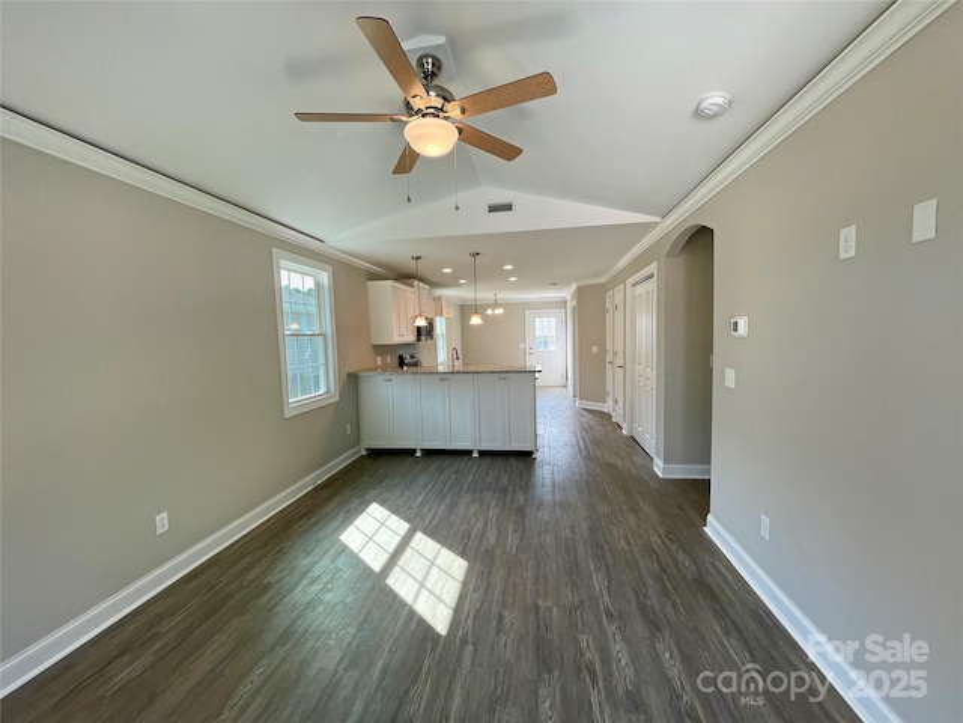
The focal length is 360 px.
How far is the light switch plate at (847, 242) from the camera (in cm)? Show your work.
Edges: (847, 226), (847, 258)
Real size ≈ 12.9 cm
Size in pixels = 258 - 226 = 32 px
Depth = focal length · real size / size in pixels = 360 · 12.9 / 32 = 145.1 cm
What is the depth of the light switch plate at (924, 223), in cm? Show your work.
Edges: (925, 200), (923, 241)
Real size ≈ 13.3 cm
Size in pixels = √((925 - 923)² + (241 - 200)²) = 41 px
Depth = focal length · real size / size in pixels = 360 · 13.3 / 41 = 116.8 cm
